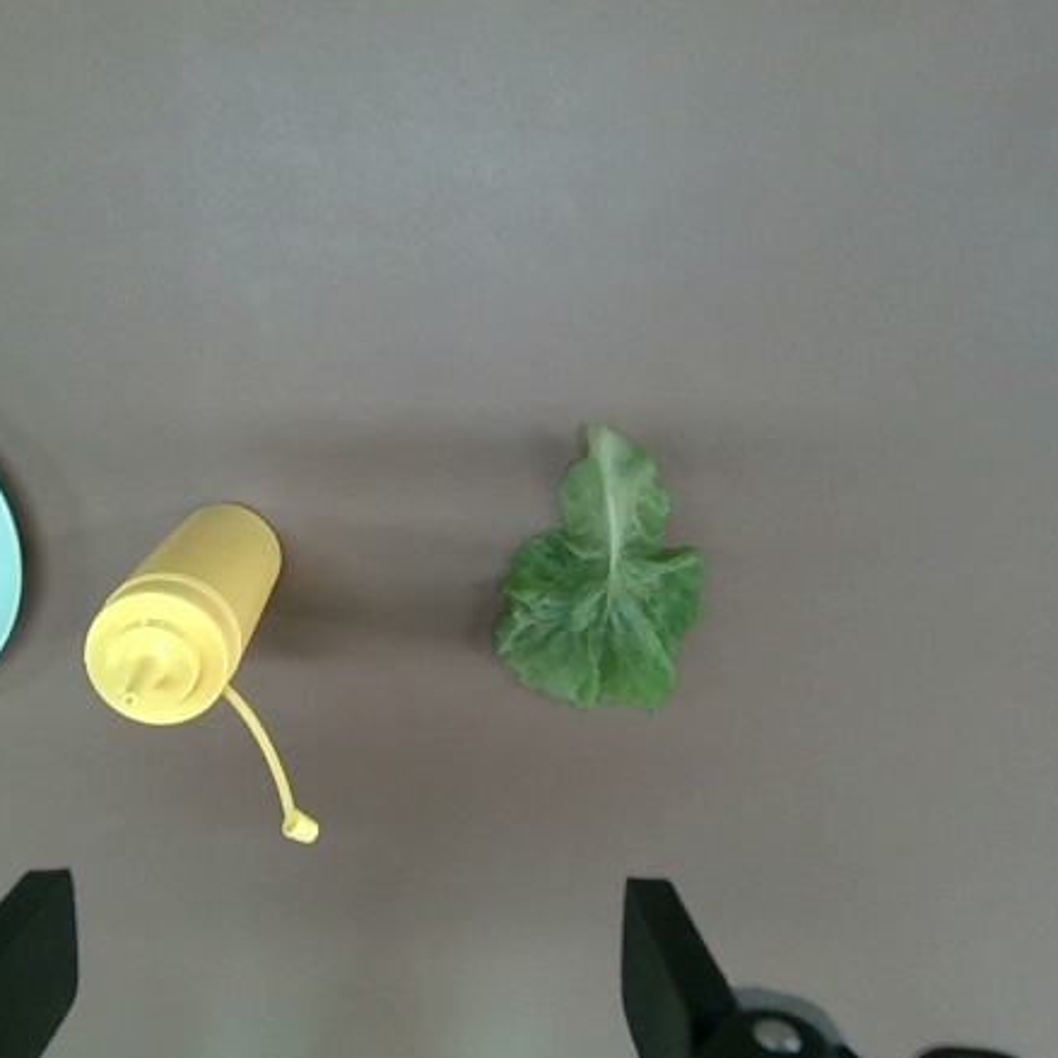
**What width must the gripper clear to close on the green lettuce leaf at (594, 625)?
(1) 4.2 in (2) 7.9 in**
1

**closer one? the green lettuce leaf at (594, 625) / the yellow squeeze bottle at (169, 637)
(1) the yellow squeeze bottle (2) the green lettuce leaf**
1

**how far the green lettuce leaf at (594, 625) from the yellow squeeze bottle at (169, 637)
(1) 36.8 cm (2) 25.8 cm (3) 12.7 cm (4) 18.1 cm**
2

